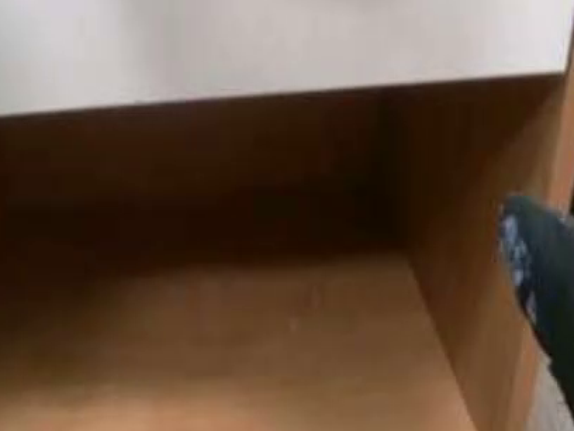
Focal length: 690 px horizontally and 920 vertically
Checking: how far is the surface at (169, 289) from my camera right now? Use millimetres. Roughly 566 millimetres
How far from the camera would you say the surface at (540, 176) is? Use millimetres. Roughly 372 millimetres
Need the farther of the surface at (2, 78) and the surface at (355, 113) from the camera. The surface at (355, 113)
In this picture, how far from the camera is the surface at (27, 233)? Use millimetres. Roughly 616 millimetres
